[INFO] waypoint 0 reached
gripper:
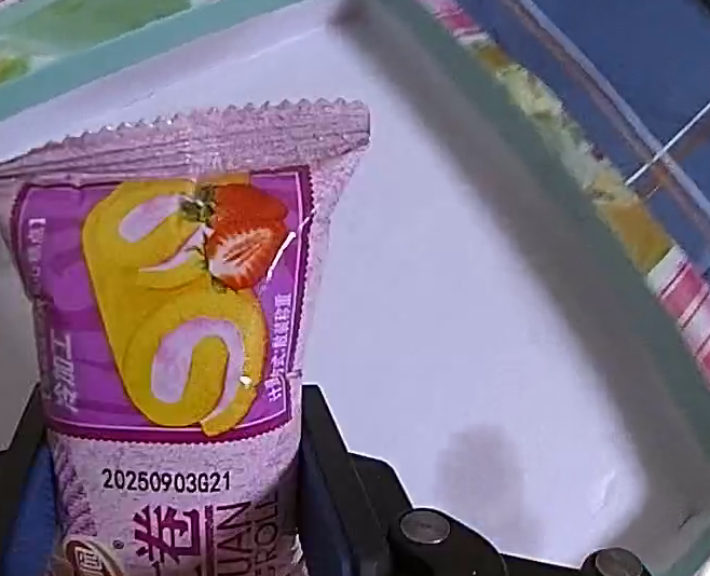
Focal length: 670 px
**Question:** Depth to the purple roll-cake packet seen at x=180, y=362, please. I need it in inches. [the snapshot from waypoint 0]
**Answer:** Roughly 3.4 inches from the viewpoint.

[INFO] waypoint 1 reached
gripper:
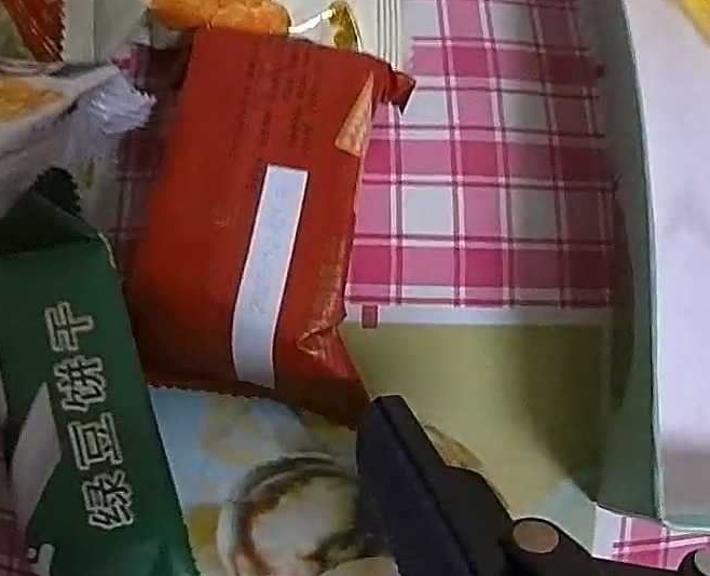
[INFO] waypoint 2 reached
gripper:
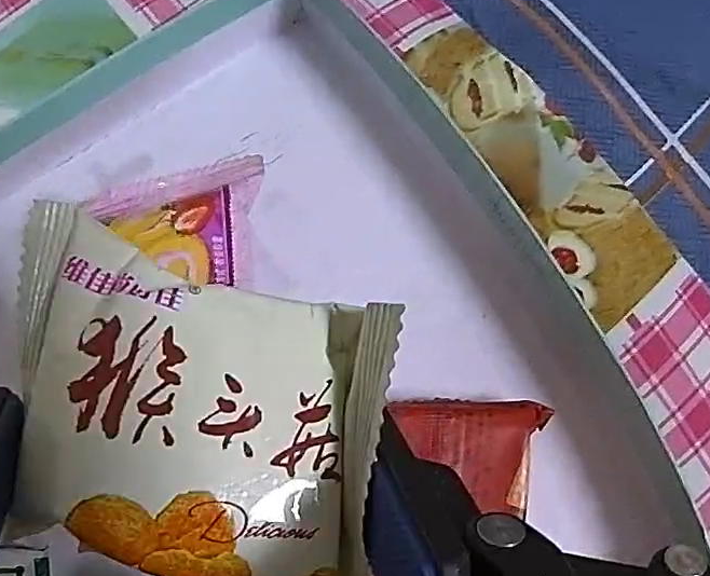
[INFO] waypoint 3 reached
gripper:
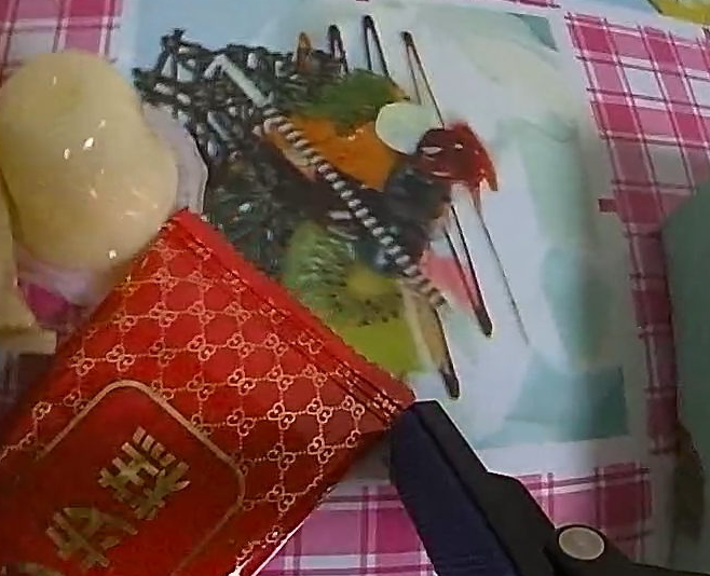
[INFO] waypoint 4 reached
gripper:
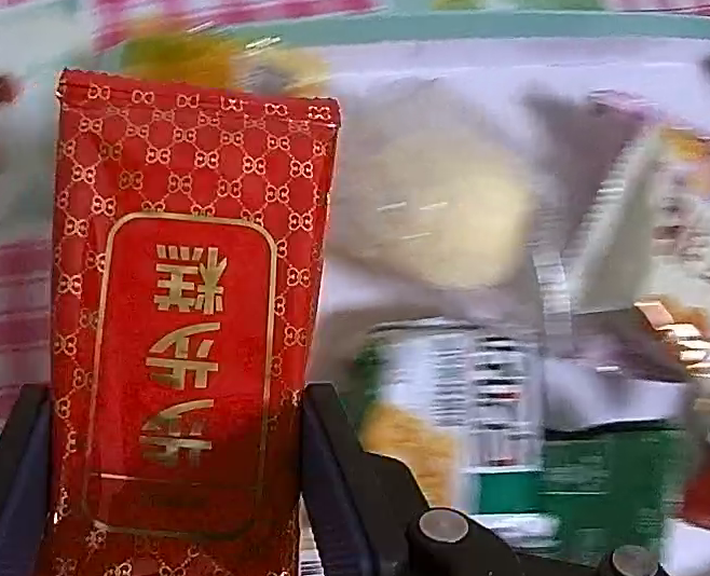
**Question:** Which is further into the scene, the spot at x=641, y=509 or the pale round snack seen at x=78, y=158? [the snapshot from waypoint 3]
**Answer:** The spot at x=641, y=509 is further away.

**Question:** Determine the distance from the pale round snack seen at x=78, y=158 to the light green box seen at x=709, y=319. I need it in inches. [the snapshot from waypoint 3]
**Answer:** Looks like 5.1 inches.

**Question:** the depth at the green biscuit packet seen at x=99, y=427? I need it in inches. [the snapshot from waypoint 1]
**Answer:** Around 3.9 inches.

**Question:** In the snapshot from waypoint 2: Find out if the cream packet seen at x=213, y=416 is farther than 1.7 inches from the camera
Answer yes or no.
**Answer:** yes

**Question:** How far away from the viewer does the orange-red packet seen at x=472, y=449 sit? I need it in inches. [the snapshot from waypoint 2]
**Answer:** It's 6.3 inches away.

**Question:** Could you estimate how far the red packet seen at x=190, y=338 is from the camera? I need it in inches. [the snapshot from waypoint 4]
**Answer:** 4.5 inches or so.

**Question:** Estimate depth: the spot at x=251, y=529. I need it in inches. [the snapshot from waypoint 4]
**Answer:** 4.3 inches.

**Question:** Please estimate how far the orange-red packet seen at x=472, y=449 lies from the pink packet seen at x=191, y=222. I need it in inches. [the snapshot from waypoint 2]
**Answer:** Just about 3.6 inches.

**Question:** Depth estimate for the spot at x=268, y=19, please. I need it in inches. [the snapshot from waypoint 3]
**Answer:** Roughly 6.0 inches from the viewpoint.

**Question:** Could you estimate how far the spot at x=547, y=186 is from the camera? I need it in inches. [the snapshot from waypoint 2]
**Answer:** About 8.0 inches from the camera.

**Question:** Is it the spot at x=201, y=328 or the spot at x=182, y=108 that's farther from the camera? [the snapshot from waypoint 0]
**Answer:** Looks like the spot at x=182, y=108.

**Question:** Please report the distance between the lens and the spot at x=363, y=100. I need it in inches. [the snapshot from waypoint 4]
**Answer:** It's roughly 9.7 inches from the lens.

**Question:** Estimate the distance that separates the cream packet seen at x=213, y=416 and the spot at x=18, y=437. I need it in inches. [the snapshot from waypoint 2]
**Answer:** It's about 1.3 inches.

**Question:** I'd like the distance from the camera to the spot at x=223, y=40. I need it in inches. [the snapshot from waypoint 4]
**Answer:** Around 7.7 inches.

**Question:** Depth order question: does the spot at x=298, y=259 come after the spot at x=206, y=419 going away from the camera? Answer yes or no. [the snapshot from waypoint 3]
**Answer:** yes

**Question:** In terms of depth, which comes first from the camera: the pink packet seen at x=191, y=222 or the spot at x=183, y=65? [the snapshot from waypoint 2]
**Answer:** Pretty sure it's the pink packet seen at x=191, y=222.

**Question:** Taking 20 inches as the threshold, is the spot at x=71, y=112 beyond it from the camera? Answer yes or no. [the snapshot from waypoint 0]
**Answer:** no

